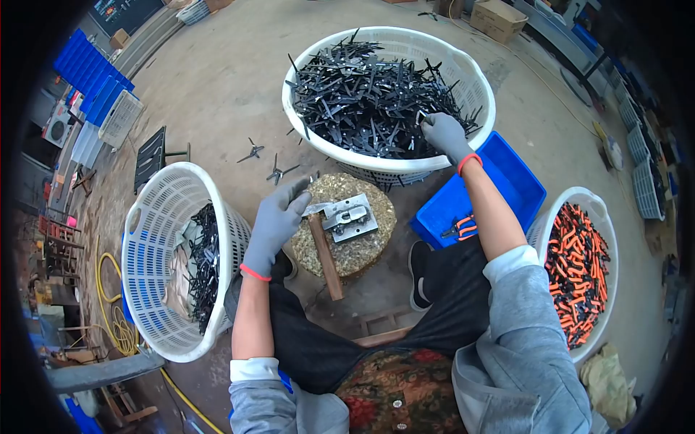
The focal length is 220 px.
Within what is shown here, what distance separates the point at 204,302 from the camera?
574 millimetres

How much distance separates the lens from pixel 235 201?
34.88 inches

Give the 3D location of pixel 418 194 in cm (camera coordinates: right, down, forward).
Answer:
(24.7, -12.2, 82.8)

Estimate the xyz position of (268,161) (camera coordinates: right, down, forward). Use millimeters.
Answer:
(-380, -286, 914)

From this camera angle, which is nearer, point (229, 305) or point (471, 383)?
point (471, 383)

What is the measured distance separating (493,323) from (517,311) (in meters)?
0.043

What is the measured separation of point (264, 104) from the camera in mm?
994

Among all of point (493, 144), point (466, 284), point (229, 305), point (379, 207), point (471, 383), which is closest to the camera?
point (471, 383)

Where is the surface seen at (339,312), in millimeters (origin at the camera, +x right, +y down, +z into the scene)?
(-53, 314, 773)

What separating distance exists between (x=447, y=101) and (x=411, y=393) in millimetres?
823

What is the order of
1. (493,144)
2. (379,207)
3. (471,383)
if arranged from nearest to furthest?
1. (471,383)
2. (379,207)
3. (493,144)

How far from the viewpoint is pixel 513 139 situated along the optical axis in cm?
85.7

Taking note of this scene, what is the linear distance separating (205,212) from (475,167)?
94.4cm

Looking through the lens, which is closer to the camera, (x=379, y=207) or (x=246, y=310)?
(x=246, y=310)

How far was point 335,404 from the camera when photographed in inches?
9.21

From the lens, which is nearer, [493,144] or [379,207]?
[379,207]

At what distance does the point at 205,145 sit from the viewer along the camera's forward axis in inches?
39.69

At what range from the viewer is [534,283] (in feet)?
0.711

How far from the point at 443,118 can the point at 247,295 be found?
436 mm

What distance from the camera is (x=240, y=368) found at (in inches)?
10.10

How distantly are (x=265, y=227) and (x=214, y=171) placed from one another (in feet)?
3.012

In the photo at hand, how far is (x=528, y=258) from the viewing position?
245 mm

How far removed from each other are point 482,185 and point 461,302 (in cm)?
22.1
